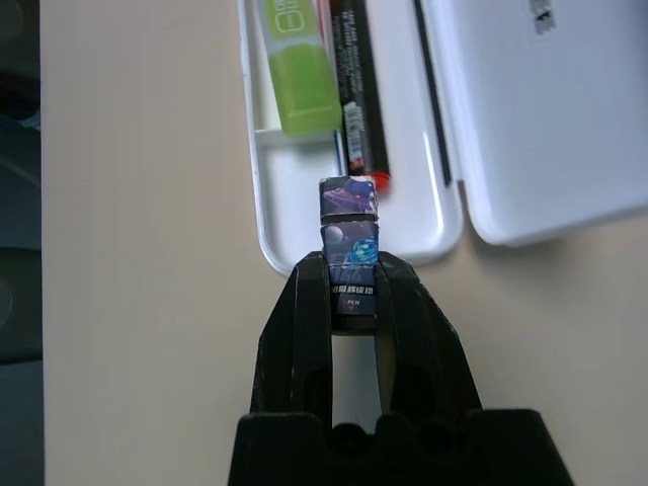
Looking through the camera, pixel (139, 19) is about 19.1 centimeters away.
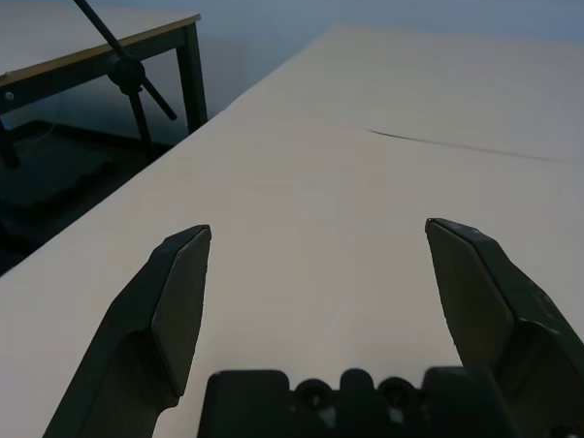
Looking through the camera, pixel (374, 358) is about 20.7 centimeters away.
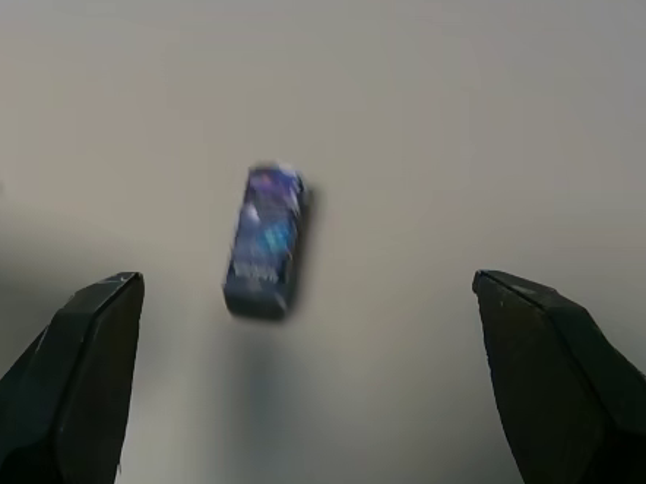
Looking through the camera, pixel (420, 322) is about 15.0 centimeters away.
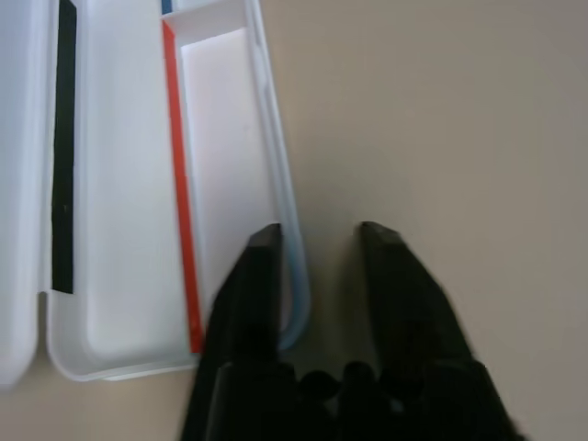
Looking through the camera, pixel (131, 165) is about 13.0 centimeters away.
